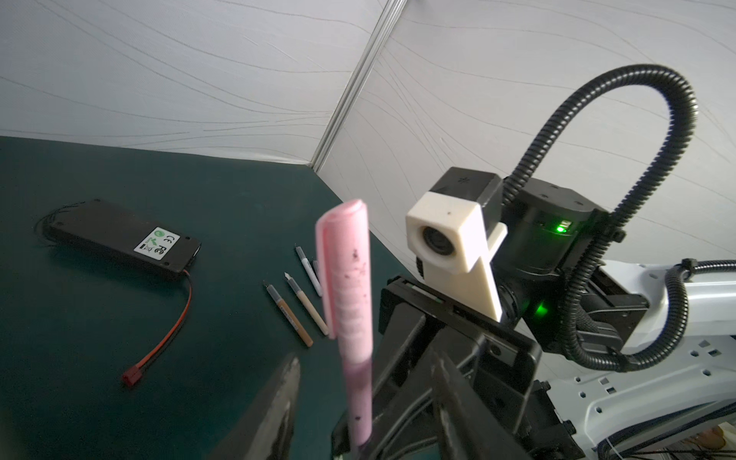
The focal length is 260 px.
From where this photo was taken, how far away is the pink cap near <344, 270>? (in cm) Leave out the unit.

7.8

Teleop here, how wide is the pink cap near <344, 270> so I can set the jaws? (in cm) Leave out the unit.

1.6

Along its longest axis, how long is the pink cap near <344, 270>? (in cm) Leave out the unit.

5.4

